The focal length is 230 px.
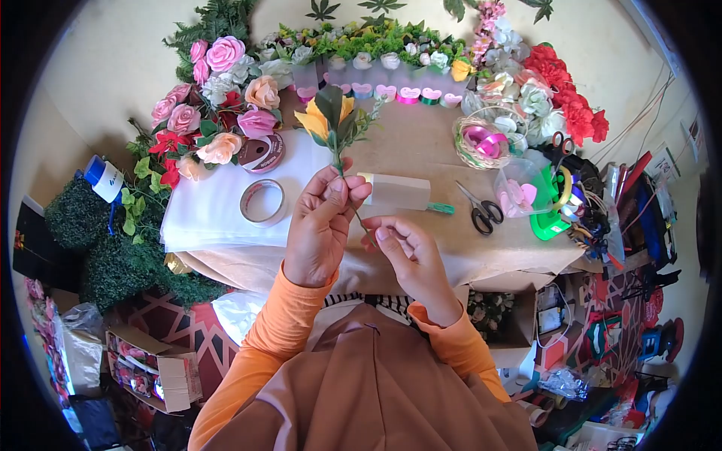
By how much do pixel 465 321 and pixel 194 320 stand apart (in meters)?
1.094

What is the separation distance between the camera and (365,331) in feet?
1.050

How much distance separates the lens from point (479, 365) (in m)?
0.282

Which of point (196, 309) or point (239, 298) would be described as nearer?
point (239, 298)

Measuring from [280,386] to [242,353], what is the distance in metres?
0.141

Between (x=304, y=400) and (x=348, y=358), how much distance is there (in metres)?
0.086

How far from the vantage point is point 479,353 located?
0.948 ft

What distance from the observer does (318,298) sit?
0.863 feet

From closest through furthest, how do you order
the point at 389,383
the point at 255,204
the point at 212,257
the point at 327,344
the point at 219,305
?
the point at 389,383 → the point at 327,344 → the point at 255,204 → the point at 212,257 → the point at 219,305

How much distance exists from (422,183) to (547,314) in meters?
0.924

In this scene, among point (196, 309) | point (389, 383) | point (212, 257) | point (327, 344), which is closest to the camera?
point (389, 383)

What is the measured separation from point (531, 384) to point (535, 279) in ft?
2.147

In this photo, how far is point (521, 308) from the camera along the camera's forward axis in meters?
0.721

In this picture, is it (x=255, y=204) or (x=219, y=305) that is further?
(x=219, y=305)

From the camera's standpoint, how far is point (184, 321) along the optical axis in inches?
30.36

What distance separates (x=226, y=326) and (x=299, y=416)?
2.038 ft

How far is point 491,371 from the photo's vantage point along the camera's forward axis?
11.23 inches

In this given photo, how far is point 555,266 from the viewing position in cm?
42.0

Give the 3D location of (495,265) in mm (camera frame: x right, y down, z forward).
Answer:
(273, 84, 416)

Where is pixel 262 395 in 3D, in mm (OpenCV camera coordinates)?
(-104, 175, 171)

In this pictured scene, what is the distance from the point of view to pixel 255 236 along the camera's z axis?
35.8 cm

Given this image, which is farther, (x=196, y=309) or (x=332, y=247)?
(x=196, y=309)

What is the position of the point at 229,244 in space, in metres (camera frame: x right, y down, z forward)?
(-0.231, 0.034, 0.352)
